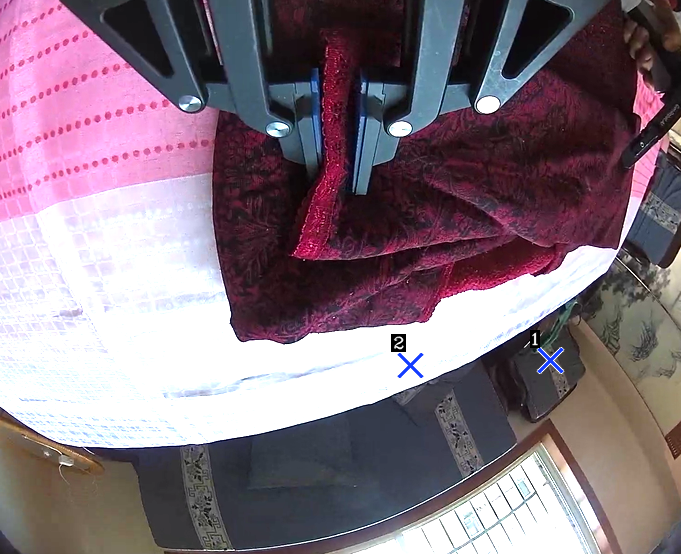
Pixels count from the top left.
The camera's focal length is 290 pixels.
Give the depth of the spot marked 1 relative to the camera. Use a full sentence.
In this image, the depth of the spot marked 1 is roughly 121 cm.
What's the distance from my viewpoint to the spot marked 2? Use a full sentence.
The depth of the spot marked 2 is 31 cm.
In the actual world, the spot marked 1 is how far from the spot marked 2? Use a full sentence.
The spot marked 1 and the spot marked 2 sit about 144 cm from each other.
